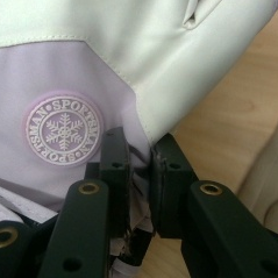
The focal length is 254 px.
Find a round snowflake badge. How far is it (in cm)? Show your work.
Location: (63, 130)
Edge pixels: (26, 130), (100, 130)
Span in the image = 100 - 26 = 74 px
Actual span ≈ 2.5 cm
Distance from the camera = focal length × actual span / span in the image = 254 × 2.5 / 74 = 8.6 cm
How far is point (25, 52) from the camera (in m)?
0.078
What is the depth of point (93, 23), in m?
0.079
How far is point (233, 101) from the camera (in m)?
0.204
